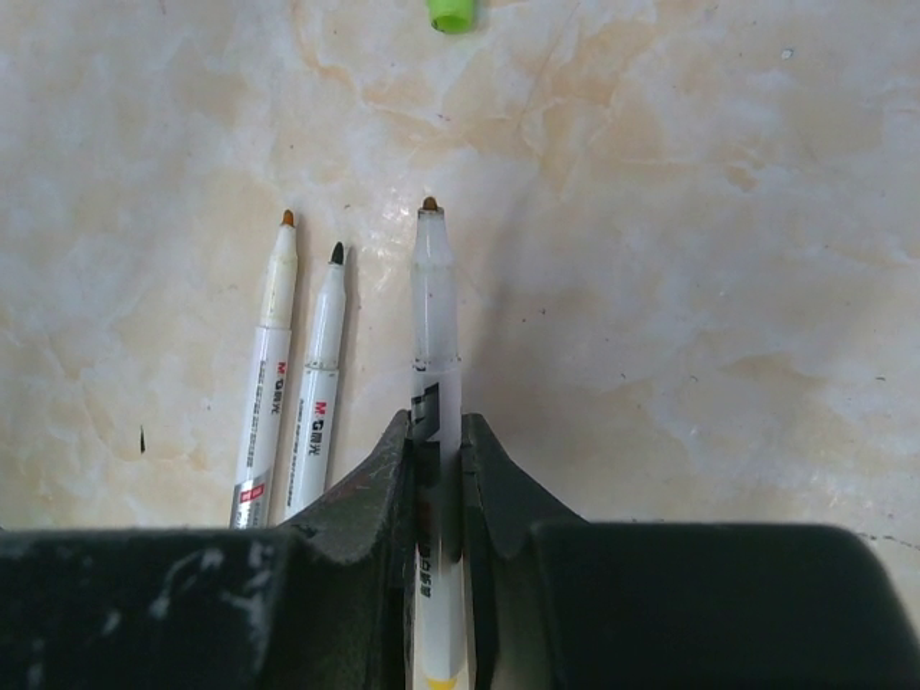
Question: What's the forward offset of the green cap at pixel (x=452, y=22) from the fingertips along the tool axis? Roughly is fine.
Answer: 0.08m

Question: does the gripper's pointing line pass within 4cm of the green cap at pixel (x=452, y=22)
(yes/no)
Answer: No

